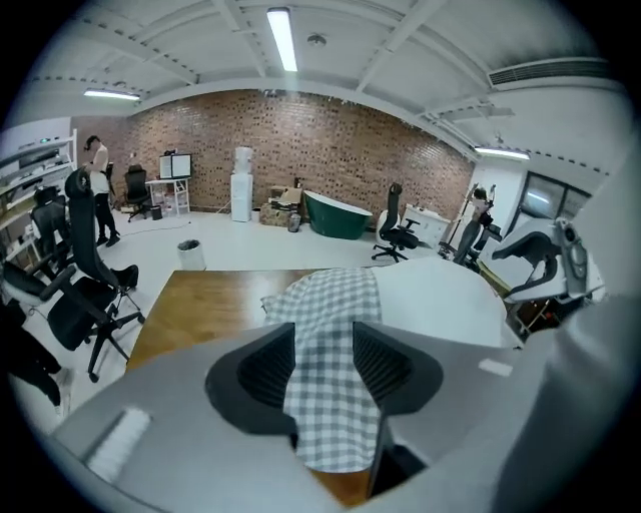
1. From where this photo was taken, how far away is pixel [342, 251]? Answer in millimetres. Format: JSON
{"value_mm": 2339}
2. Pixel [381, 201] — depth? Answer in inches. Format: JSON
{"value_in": 126.8}
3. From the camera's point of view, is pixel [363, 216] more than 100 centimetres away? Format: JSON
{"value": true}
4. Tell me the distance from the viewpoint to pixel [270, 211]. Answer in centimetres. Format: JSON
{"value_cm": 266.5}
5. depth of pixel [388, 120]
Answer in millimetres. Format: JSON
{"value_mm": 2409}
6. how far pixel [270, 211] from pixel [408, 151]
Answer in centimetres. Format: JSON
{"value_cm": 321.9}
